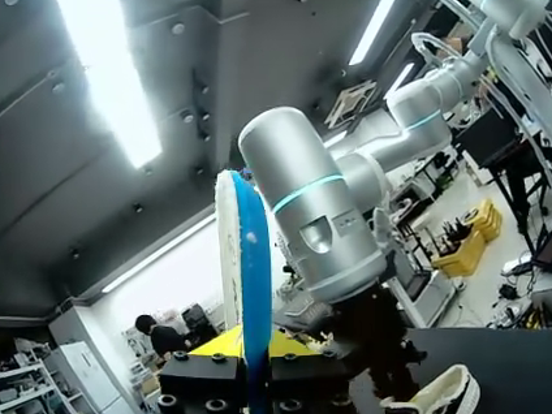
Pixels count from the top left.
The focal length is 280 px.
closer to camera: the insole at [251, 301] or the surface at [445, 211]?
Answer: the insole at [251, 301]
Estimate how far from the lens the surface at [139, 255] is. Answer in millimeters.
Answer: approximately 4207 millimeters
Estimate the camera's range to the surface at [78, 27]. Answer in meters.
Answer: approximately 0.854 meters
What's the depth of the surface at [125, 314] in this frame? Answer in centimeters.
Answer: approximately 414.7 centimeters
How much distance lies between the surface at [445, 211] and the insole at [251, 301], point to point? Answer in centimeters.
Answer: approximately 487.8 centimeters
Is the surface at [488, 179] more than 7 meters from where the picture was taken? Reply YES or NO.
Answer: NO
